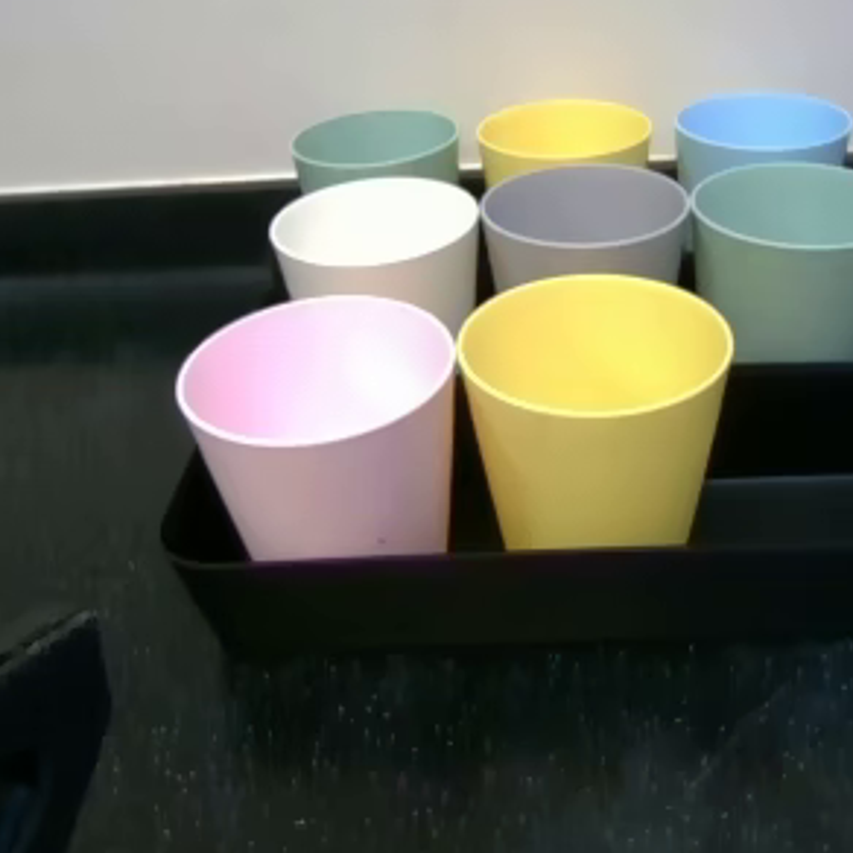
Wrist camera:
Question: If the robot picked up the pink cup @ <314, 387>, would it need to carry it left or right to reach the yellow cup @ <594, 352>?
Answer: right

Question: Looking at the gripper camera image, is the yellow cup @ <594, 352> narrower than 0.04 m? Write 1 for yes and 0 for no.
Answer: 0

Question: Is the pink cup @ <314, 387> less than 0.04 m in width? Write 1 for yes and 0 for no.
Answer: 0

